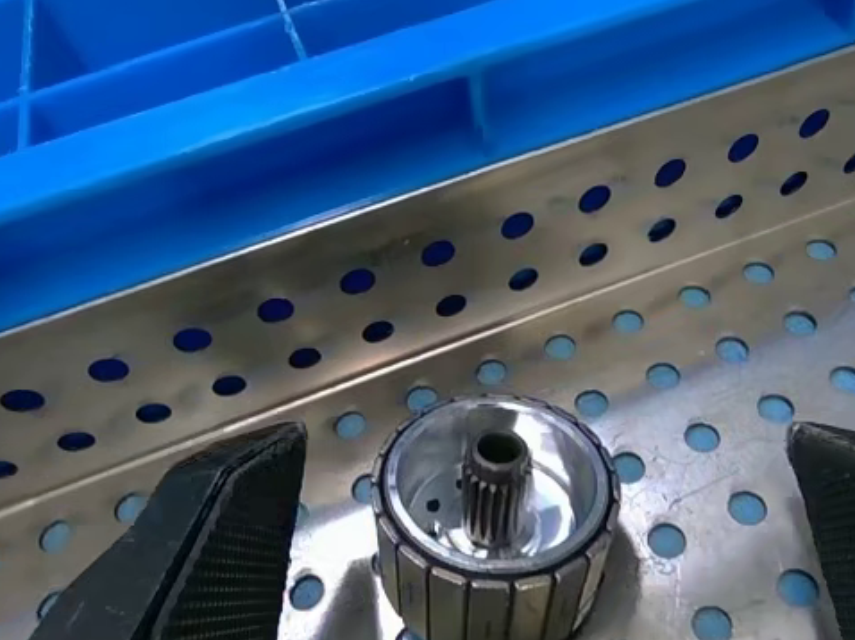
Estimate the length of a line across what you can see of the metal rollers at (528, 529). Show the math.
Real size ≈ 3.2 cm
Opposite edges: (378, 529), (612, 529)
Size in the image = 612 − 378 = 234 px
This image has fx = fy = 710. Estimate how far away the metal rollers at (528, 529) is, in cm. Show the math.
Distance from the camera = focal length × real size / size in the image = 710 × 3.2 / 234 = 9.7 cm
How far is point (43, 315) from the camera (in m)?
0.104
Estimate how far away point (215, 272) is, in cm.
10.8
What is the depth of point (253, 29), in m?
0.143
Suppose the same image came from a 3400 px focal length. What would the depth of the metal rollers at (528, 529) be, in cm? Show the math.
Distance from the camera = focal length × real size / size in the image = 3400 × 3.2 / 234 = 46.5 cm
